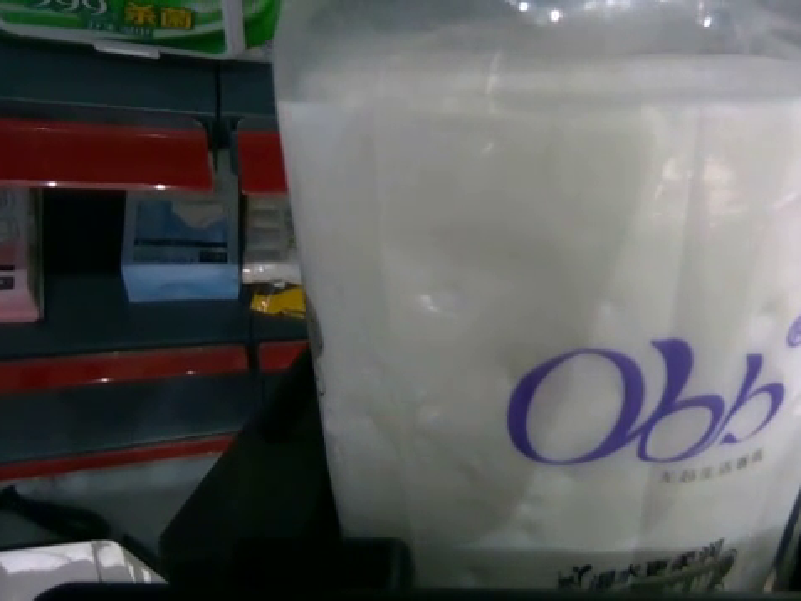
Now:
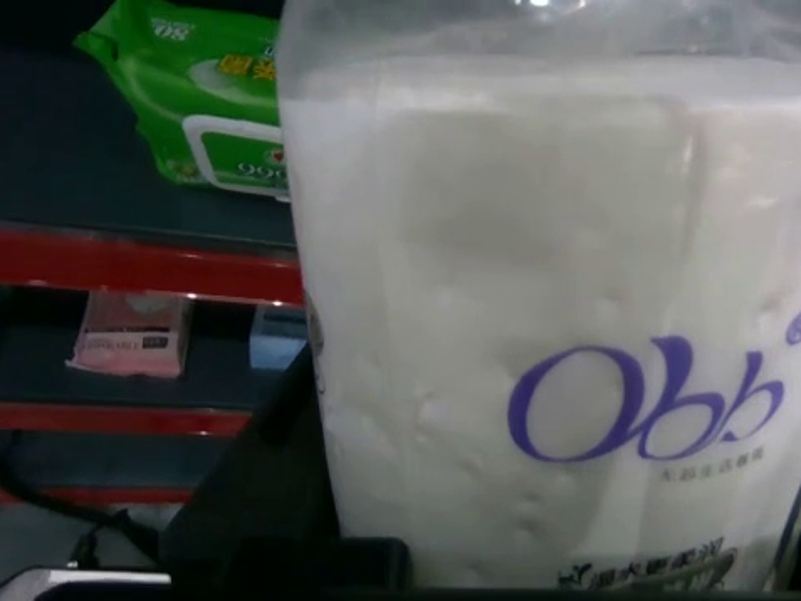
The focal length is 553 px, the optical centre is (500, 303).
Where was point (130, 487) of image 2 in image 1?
[12, 461]
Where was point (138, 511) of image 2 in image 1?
[30, 487]
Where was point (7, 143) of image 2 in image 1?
out of view
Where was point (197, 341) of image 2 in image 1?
[54, 278]
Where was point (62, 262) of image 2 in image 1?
out of view
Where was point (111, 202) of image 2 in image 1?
out of view
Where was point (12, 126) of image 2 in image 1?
out of view
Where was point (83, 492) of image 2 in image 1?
out of view
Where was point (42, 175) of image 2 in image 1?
out of view
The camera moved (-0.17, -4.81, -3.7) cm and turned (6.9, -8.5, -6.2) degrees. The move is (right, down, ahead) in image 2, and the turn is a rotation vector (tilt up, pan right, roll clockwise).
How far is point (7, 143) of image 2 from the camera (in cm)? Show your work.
Match in image 1: out of view, so can't triangulate
Depth: about 35.6 cm
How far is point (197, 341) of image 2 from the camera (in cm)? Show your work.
Match in image 1: (54, 278)
Lens distortion: small
Without the rotation = (54, 278) rotated by (-6.9, 8.5, 6.2) degrees = (178, 305)
Shift in y = 305 - 341 = -36 px
Pixels from centre = 305 - 303 = 2 px
Depth = (focal length * move down - pixels from centre * move ahead) / shift = (553 * (-4.81) - 2 * (-3.7)) / (-36) = (-2659.93 - (-7.4)) / (-36) = -2652.53 / (-36) = 73.7 cm
